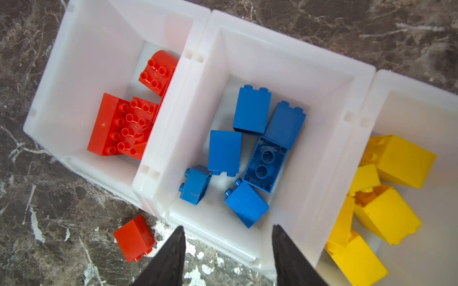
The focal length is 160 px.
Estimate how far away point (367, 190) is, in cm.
14.6
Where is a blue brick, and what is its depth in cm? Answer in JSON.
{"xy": [225, 140], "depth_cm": 16.0}
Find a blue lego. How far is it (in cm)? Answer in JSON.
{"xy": [244, 201], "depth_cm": 17.4}
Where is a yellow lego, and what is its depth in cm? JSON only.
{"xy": [384, 212], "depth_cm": 14.2}
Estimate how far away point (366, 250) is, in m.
0.144
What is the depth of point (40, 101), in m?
0.136
